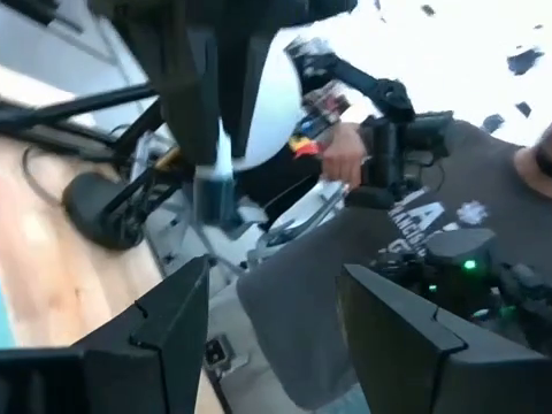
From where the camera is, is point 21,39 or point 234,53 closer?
point 234,53

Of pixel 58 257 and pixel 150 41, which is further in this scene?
pixel 58 257

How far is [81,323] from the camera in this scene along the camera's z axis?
469 mm

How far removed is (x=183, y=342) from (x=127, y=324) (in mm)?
13

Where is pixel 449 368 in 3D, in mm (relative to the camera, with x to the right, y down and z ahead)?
(27, 25, 60)

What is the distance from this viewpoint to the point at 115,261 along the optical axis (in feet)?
1.928

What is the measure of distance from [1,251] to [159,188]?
474mm

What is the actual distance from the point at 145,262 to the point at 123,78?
8.963 feet

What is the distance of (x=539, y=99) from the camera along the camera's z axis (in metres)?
3.536

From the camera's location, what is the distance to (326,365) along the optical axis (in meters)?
0.848

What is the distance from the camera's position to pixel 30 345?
0.398 metres

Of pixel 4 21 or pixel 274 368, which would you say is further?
pixel 4 21

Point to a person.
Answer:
(424, 230)

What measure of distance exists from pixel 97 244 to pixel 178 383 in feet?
1.880

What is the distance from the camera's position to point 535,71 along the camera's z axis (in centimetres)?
354.1

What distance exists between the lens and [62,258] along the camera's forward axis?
0.505 meters

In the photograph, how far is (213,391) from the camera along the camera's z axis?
59.7 cm

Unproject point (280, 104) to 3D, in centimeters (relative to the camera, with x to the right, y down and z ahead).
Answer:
(0.4, -14.5, 52.8)
